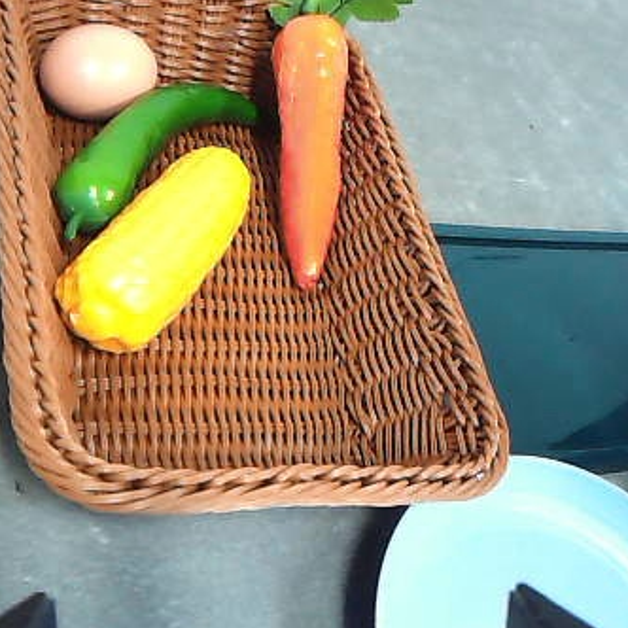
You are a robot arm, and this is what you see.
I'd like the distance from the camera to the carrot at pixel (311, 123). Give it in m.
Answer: 0.427 meters
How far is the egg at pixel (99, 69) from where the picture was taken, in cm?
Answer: 40.5 centimeters
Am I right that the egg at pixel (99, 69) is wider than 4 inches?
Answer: no
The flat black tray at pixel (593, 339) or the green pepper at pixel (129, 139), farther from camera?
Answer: the flat black tray
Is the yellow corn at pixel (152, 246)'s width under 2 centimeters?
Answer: no
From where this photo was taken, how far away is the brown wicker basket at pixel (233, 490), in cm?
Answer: 28.9 centimeters
